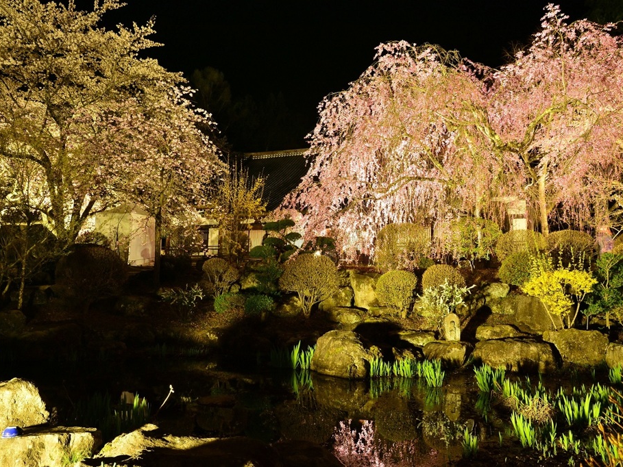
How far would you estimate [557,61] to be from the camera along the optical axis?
12.7 metres

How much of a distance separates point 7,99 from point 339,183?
28.0ft

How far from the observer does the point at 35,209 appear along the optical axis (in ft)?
38.0

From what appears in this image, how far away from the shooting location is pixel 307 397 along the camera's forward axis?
773 cm

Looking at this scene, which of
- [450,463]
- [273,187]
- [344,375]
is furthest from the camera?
[273,187]

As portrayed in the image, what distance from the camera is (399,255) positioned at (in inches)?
512

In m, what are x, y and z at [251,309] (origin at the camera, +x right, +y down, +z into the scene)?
(-1.40, 1.77, 12.15)

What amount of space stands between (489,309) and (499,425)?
6.17 m

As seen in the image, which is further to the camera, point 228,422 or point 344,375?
point 344,375

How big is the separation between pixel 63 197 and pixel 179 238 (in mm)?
6698

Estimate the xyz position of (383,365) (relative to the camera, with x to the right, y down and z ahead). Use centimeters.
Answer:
(121, 222, 880)

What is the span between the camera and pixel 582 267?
10.4 meters

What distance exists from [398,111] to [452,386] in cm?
643

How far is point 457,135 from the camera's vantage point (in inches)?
470

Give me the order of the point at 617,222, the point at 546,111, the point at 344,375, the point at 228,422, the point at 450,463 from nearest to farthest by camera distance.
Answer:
the point at 450,463 < the point at 228,422 < the point at 344,375 < the point at 546,111 < the point at 617,222

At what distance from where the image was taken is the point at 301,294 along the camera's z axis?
41.7ft

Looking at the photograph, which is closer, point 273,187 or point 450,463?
point 450,463

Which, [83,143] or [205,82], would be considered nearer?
[83,143]

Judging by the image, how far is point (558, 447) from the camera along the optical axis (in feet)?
17.0

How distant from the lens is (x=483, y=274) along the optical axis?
12.9m

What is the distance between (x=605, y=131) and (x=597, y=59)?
76.8 inches

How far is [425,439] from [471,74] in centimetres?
908

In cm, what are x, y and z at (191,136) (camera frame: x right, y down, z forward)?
(-367, -296, 1580)
